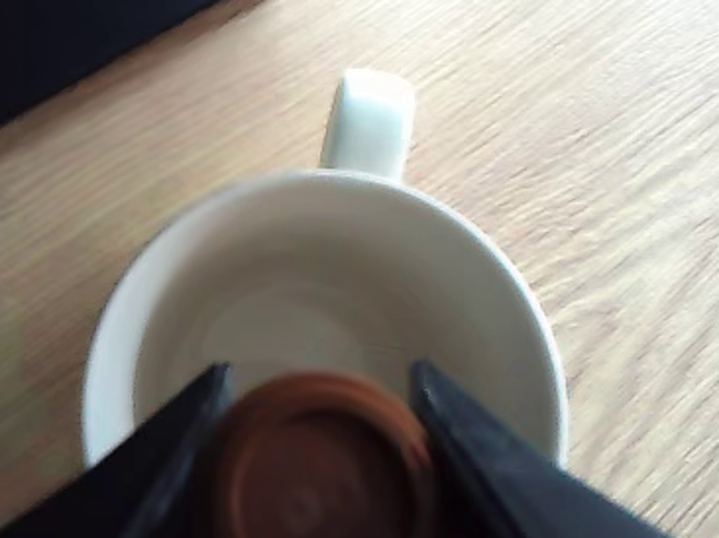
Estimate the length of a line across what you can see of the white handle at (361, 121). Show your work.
True span ≈ 1.6 cm
Edges: (331, 115), (412, 132)
Span in the image = √((412 − 331)² + (132 − 115)²) = 83 px
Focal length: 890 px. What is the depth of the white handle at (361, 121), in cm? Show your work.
Depth = focal length × true span / span in the image = 890 × 1.6 / 83 = 17.2 cm
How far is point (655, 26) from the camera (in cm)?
25.1
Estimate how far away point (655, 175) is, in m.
0.243
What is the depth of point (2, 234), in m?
0.231
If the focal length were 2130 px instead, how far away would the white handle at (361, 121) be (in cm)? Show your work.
Depth = focal length × true span / span in the image = 2130 × 1.6 / 83 = 41.1 cm
